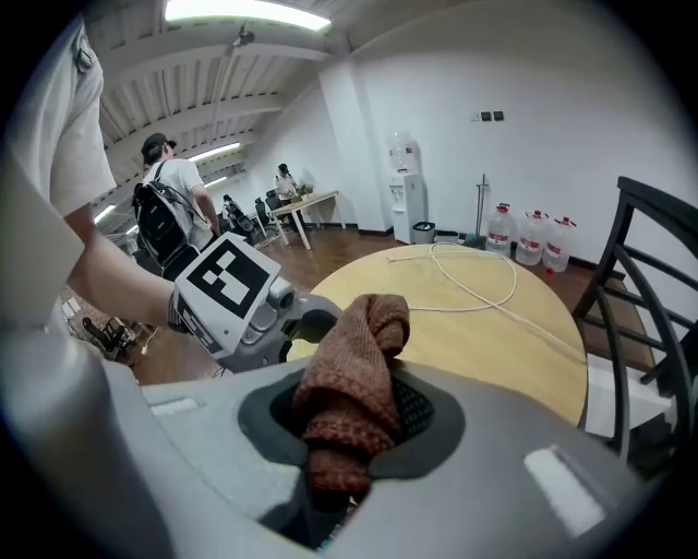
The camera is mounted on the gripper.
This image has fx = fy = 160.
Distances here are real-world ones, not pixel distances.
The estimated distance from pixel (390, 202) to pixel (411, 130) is 3 ft.
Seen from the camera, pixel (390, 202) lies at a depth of 7 ft.
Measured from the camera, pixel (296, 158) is 9 ft away.
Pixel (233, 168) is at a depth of 12 ft.
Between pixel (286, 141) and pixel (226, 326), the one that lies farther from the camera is pixel (286, 141).
